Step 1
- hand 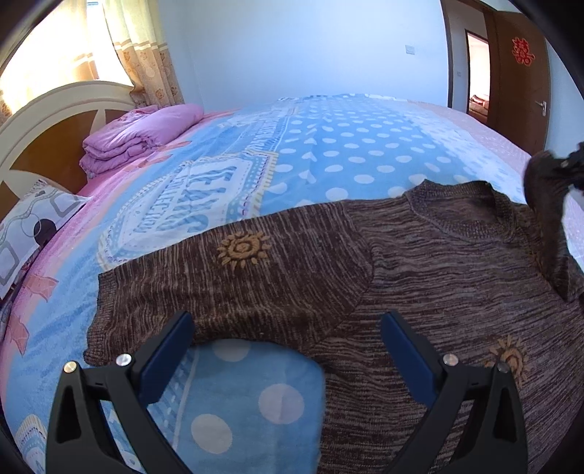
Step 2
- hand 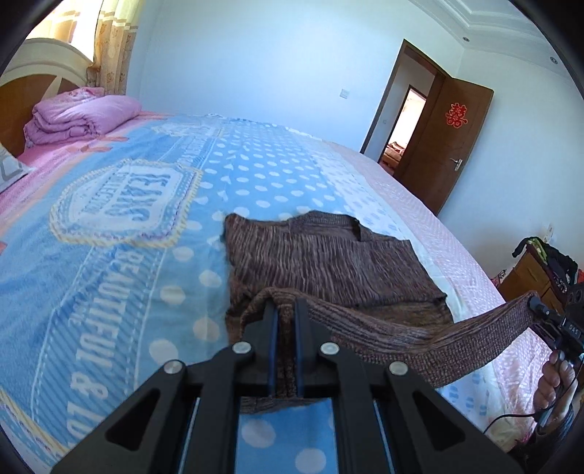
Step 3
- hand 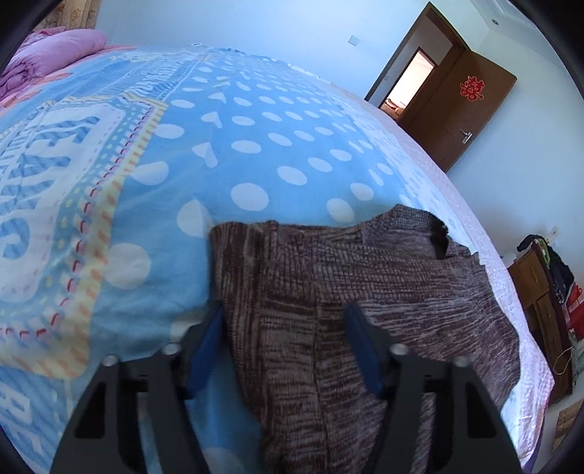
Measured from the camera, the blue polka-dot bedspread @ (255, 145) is 8.4 in away.
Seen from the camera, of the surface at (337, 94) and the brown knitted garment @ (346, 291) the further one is the surface at (337, 94).
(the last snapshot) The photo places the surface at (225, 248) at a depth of 4.7 in.
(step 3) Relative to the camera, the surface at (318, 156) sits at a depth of 10.1 in.
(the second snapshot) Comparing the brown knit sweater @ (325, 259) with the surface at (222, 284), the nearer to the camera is the surface at (222, 284).
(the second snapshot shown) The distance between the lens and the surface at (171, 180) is 16.4 in.
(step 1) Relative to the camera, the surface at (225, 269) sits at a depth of 8.1 in.
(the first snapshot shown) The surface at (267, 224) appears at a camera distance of 9.8 in.
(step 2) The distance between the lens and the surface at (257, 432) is 5.8 in.
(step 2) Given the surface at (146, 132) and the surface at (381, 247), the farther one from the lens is the surface at (146, 132).
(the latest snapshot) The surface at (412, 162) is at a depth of 18.9 in.
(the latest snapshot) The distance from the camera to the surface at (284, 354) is 3.7 in.
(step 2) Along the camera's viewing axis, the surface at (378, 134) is 144.4 in out.
